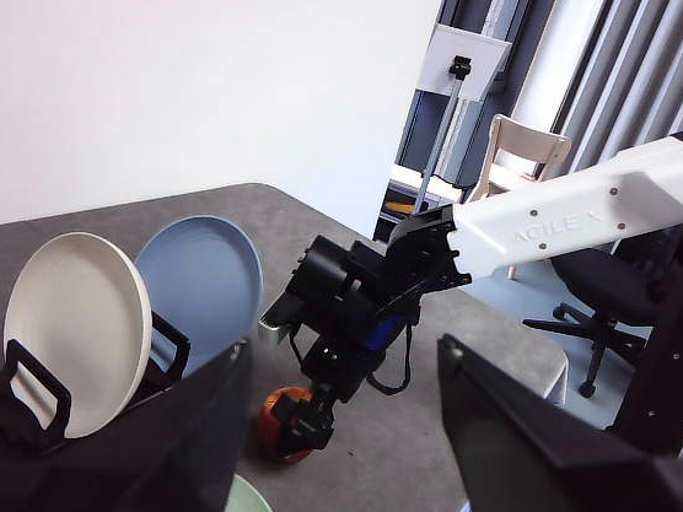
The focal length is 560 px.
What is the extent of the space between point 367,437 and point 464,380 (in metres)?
0.603

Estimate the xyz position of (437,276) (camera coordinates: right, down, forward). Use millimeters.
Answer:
(81, 18, 471)

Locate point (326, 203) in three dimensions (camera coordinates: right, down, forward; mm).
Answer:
(-44, -152, 1591)

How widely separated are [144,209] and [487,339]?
665 millimetres

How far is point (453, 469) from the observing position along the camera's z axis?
669 millimetres

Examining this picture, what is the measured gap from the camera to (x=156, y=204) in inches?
42.51

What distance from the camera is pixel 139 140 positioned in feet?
3.324

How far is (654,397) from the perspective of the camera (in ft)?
1.643

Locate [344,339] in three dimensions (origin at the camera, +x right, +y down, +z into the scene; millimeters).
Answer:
(3, 77, 517)

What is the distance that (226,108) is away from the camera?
44.48 inches

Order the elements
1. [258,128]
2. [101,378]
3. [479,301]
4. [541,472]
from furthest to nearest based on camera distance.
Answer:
1. [258,128]
2. [479,301]
3. [101,378]
4. [541,472]

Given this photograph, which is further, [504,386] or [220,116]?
[220,116]

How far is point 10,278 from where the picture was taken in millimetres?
778

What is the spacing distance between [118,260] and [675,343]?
511mm

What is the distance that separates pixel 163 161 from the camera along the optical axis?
108.0cm

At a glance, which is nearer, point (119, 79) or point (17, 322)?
point (17, 322)

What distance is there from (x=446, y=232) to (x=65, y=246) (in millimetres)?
395

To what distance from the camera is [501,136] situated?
113.98 inches

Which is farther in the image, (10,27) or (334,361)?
(10,27)

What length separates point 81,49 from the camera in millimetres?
850

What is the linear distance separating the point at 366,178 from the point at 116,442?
1636mm

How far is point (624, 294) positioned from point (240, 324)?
1904 mm

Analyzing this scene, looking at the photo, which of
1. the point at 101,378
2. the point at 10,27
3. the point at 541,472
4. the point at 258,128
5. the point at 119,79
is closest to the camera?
the point at 541,472
